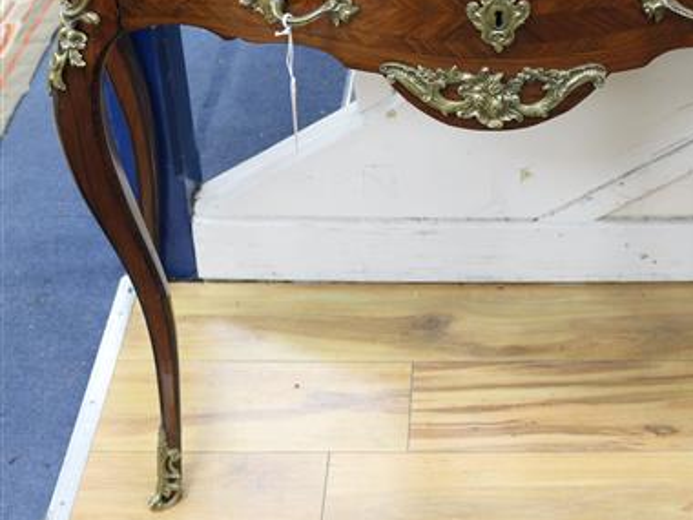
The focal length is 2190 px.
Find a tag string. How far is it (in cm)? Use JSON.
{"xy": [292, 75], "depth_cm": 233.9}
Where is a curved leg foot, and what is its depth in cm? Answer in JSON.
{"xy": [101, 156], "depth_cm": 240.1}
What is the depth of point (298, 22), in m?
2.271
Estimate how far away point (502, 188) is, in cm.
296.8
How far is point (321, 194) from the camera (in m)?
2.980
